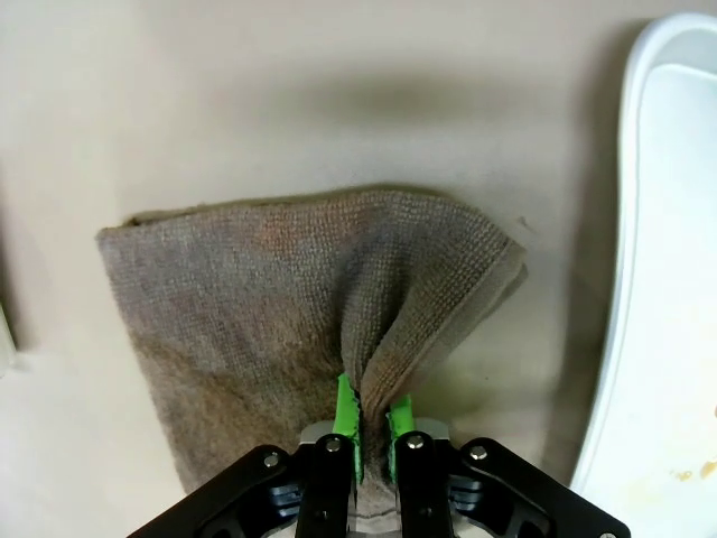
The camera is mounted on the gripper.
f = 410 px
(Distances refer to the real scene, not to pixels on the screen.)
The distance from the spot at (436, 234) to the spot at (164, 346) is 11 centimeters.
The straight-line distance between the spot at (549, 124) and the spot at (154, 48) is 15 centimeters.
Relative to the camera, the spot at (164, 346) sits at a depth of 15 centimeters.
In camera coordinates, the spot at (549, 124) has a depth of 11 centimeters.
